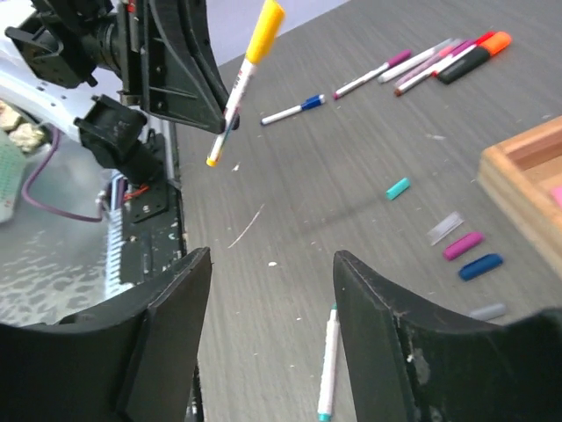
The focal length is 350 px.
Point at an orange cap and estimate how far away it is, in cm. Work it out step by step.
Position in the image: (496, 43)
Endpoints: (487, 49), (509, 34)
Size in the image = sqrt((509 - 487)^2 + (49 - 34)^2) = 27 px
True size ≈ 3.5 cm
Depth = focal length * true size / size in the image = 350 * 3.5 / 27 = 45.4 cm
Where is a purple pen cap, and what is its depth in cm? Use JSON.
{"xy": [402, 56], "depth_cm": 54.7}
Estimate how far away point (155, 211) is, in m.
0.553
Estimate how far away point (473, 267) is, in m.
0.341
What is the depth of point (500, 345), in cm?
4.3
